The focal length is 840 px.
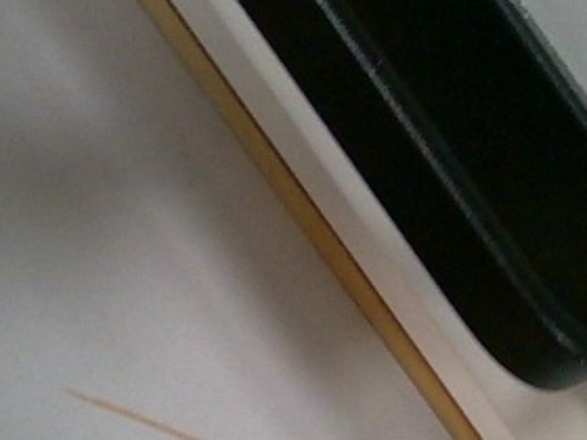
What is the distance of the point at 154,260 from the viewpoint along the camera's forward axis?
0.976 ft

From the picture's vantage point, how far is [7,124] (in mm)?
295

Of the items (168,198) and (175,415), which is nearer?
(175,415)

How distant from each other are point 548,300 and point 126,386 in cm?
16.7

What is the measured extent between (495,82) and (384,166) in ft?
0.076

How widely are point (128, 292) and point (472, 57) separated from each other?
0.173 meters

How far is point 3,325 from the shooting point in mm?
252

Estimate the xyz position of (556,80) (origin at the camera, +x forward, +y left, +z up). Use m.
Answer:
(0.140, -0.043, 0.022)

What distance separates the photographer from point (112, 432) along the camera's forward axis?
25.2 centimetres

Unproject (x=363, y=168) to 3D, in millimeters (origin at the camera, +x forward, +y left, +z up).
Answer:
(143, -12, 8)

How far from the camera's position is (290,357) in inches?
12.12

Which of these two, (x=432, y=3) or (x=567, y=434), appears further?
(x=567, y=434)

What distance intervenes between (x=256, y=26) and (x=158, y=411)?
0.154 metres

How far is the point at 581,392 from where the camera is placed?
16.0 cm

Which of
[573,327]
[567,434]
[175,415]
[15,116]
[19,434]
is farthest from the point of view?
[15,116]

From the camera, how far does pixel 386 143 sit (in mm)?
140

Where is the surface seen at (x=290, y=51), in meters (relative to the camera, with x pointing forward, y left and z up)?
(0.147, 0.000, 0.028)

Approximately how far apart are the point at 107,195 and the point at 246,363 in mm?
77

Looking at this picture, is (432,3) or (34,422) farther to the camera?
(34,422)

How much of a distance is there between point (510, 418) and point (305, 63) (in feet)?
0.277

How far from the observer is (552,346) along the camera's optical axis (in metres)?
0.130

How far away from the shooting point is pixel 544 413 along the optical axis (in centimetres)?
16.7

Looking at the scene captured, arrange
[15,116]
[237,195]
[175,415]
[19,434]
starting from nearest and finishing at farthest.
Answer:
[19,434] → [175,415] → [15,116] → [237,195]
